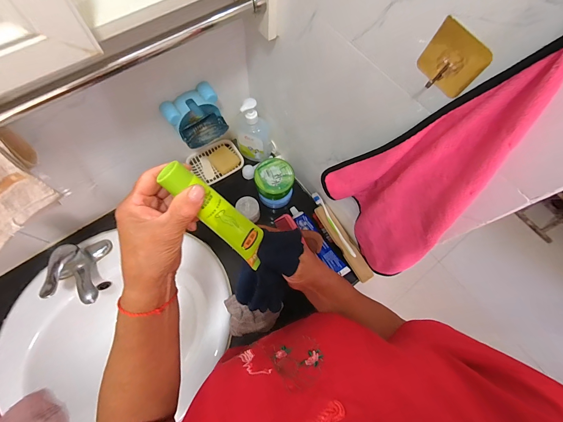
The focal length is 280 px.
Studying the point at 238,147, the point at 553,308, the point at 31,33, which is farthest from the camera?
the point at 553,308

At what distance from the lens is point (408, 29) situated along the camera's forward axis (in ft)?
0.96

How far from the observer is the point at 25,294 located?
0.64 metres

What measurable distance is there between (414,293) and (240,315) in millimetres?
1429

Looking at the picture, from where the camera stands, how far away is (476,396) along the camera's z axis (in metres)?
0.23

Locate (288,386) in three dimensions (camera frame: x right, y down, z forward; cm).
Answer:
(0.7, 17.5, 28.4)

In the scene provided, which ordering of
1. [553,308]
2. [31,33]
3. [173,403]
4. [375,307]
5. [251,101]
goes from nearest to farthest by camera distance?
[31,33], [173,403], [375,307], [251,101], [553,308]

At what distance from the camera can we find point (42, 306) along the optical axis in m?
0.63

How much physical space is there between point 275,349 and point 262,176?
1.296 ft

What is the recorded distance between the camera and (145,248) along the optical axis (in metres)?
0.25

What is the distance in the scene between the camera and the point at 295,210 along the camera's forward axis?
2.370 feet

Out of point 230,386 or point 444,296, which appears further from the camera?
point 444,296

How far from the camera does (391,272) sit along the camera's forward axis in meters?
0.50

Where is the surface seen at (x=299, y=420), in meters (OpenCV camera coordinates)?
(0.015, 0.175, 0.238)

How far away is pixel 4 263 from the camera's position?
25.74 inches

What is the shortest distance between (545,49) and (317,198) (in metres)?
0.52

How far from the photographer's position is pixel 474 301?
1566 mm

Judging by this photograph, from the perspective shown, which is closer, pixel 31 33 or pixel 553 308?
pixel 31 33

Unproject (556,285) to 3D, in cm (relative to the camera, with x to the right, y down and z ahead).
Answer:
(152.6, 41.1, 157.6)

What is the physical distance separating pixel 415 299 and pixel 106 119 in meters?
1.77

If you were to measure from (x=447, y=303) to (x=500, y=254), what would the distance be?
0.41 m

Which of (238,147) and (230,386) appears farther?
(238,147)

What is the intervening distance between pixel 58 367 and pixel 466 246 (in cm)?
182.2
